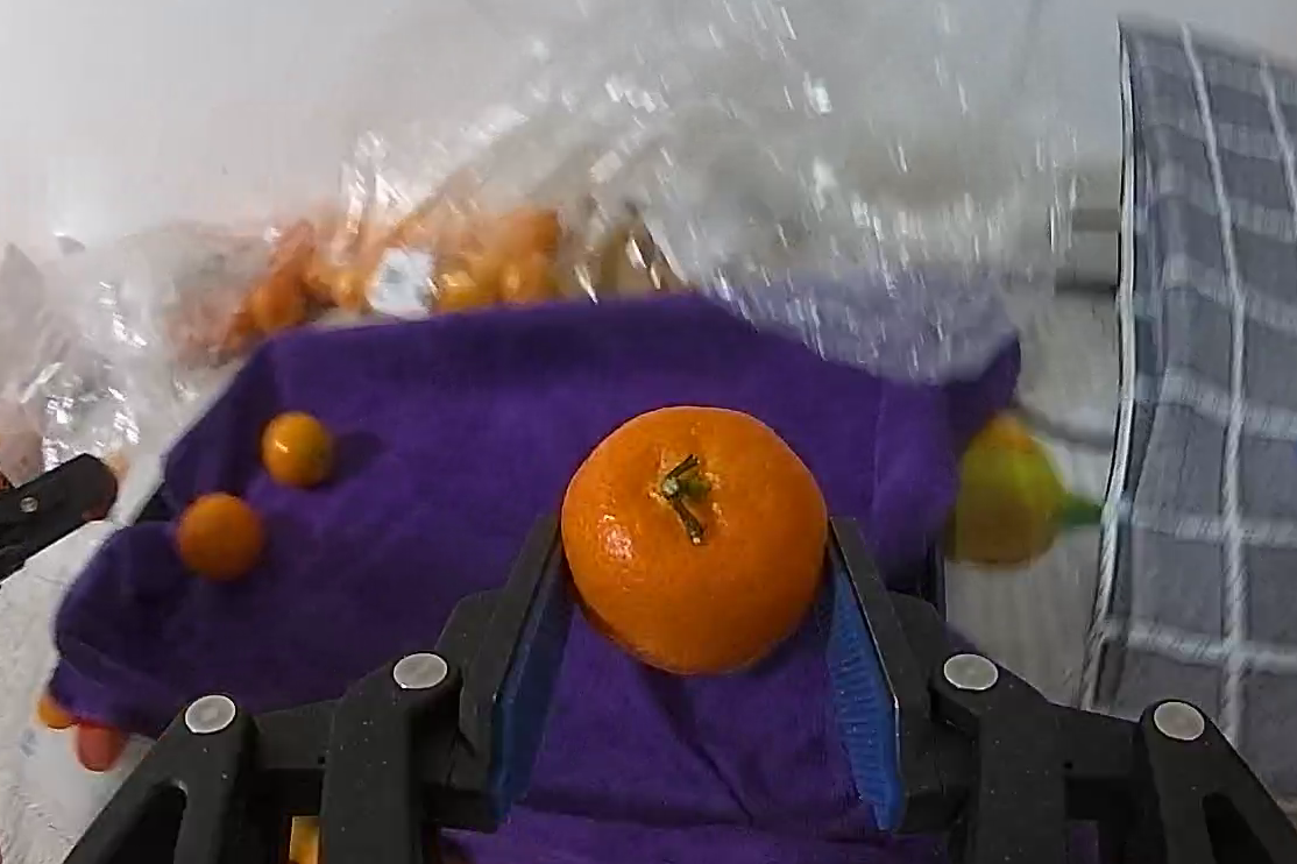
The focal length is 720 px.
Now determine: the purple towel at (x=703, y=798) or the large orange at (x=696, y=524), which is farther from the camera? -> The purple towel.
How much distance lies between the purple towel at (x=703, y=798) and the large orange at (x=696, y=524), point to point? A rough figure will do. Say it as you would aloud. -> One hundred one millimetres.
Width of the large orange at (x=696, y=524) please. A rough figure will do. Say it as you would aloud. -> Forty-two millimetres.
